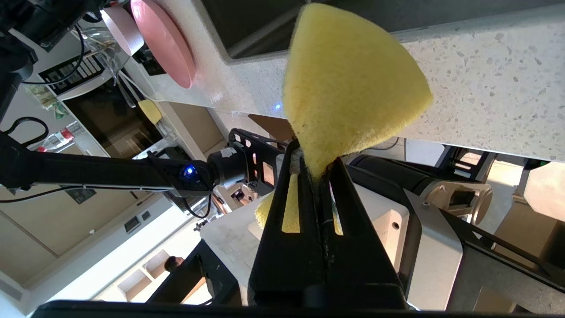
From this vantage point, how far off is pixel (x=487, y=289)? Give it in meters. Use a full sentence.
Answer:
Seen from the camera, pixel (x=487, y=289) lies at a depth of 0.340 m.
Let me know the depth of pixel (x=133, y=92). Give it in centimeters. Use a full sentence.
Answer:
Pixel (x=133, y=92) sits 128.2 cm from the camera.
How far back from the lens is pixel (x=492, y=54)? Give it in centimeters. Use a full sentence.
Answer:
Pixel (x=492, y=54) lies at roughly 19.3 cm from the camera.
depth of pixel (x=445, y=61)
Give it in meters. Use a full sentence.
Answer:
Pixel (x=445, y=61) is at a depth of 0.219 m.
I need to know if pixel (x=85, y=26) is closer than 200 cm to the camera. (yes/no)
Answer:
Yes.
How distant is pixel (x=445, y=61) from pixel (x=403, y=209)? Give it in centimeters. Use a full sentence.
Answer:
The distance from pixel (x=403, y=209) to pixel (x=445, y=61) is 25.3 cm.
